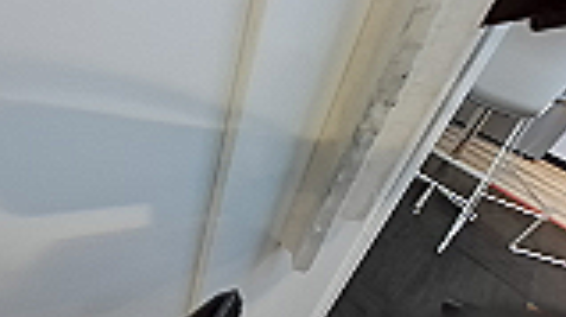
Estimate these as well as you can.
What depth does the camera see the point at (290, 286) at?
346 mm.
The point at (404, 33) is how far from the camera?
138 mm.
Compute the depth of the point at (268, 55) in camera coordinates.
120 mm.
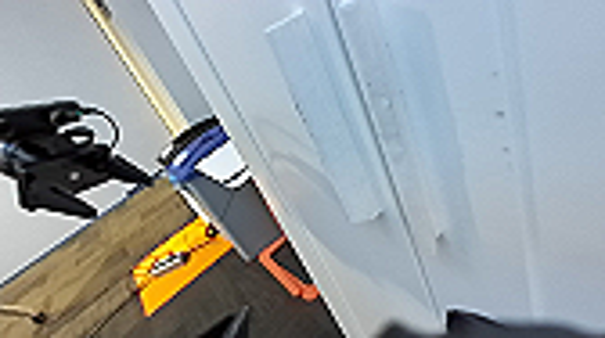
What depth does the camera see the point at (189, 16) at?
414 mm.
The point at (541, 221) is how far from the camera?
173 mm.
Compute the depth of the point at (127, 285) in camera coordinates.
1913 mm.
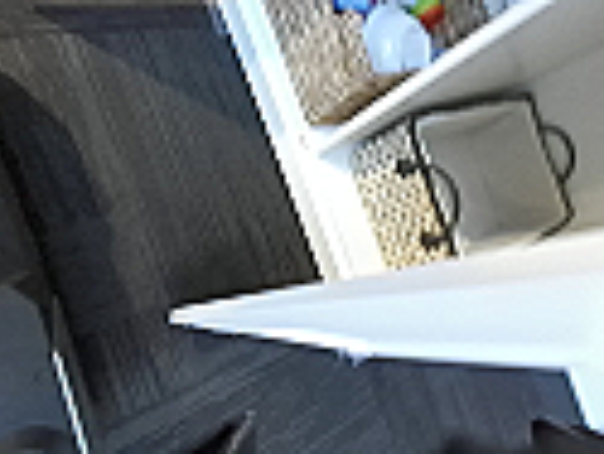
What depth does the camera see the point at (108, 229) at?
719 mm.
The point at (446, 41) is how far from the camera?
997 mm.
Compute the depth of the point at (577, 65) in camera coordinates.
806 mm.
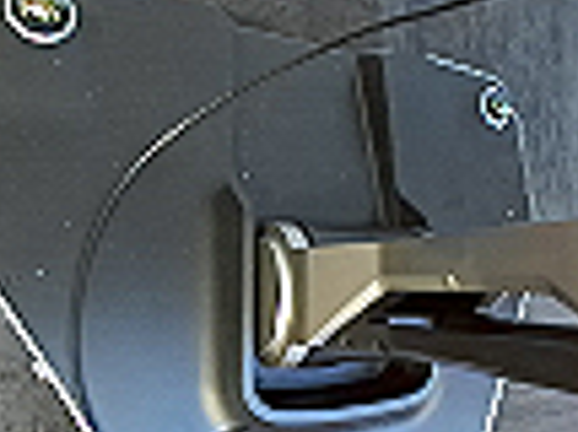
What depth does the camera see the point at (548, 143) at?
1158 mm.
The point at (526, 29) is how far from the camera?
1177 mm.
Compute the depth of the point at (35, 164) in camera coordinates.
426 mm.
